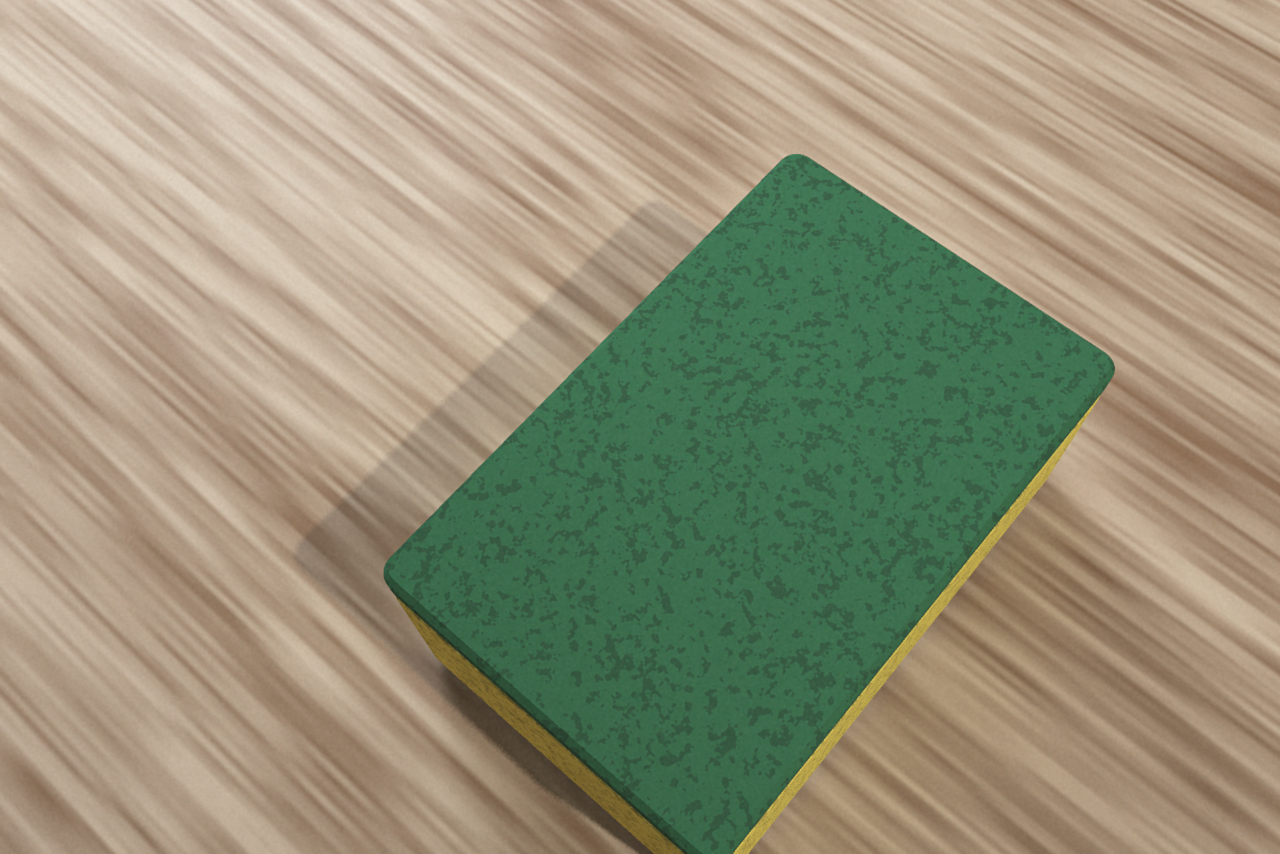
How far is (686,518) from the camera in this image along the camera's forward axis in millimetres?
180

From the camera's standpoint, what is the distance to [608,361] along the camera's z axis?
0.19 metres

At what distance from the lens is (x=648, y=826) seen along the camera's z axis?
17.3 centimetres

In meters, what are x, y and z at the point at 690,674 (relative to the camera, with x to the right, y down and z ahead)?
(0.007, 0.032, 0.171)

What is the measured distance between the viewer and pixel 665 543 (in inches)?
7.03

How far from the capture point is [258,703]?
0.697 feet

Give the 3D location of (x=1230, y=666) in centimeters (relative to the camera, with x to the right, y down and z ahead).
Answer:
(9.5, 3.8, 21.0)

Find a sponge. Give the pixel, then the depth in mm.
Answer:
(746,508), 180 mm

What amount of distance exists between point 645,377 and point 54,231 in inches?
5.27

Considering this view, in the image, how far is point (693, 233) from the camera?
248 mm

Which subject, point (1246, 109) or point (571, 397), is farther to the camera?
point (1246, 109)

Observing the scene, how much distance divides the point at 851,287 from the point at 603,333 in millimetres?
59

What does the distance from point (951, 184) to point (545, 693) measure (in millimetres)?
135

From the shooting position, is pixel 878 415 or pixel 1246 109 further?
pixel 1246 109

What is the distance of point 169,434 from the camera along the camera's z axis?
0.23 m

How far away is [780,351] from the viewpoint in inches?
7.50

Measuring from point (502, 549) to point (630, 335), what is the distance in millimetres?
37
